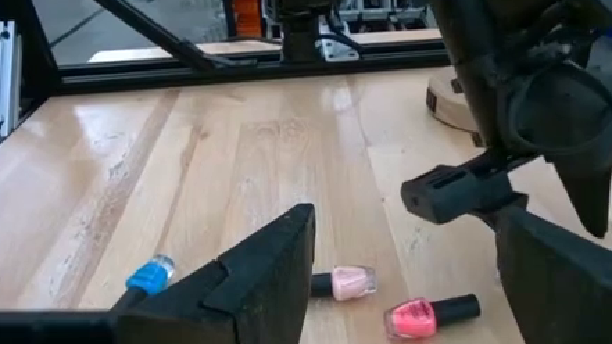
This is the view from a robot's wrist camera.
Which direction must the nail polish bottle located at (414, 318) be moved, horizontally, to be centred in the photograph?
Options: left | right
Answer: left
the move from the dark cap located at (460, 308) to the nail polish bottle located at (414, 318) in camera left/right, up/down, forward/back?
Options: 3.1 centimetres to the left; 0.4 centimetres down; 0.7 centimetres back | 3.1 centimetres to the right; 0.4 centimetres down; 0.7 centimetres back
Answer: 3.1 centimetres to the left; 0.4 centimetres down; 0.7 centimetres back
